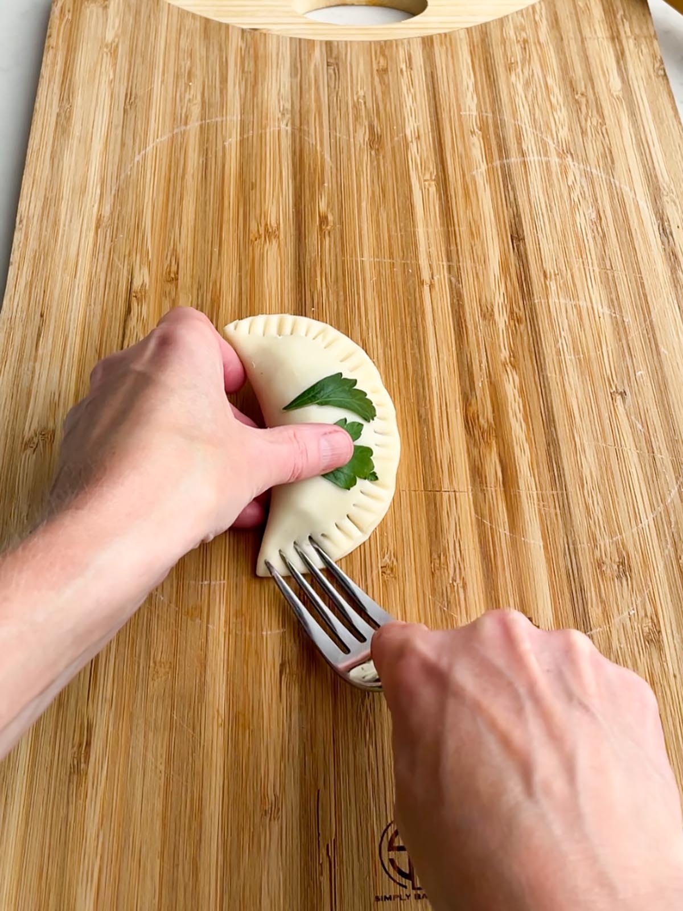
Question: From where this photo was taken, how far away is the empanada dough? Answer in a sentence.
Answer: The empanada dough has a depth from the camera of 50.8cm.

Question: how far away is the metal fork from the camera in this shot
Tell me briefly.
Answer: The camera depth at the metal fork is 47.1cm.

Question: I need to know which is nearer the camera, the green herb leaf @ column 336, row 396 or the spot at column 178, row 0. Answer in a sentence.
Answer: Comparing how far the green herb leaf @ column 336, row 396 and the spot at column 178, row 0 are from the camera, the nearer is the green herb leaf @ column 336, row 396.

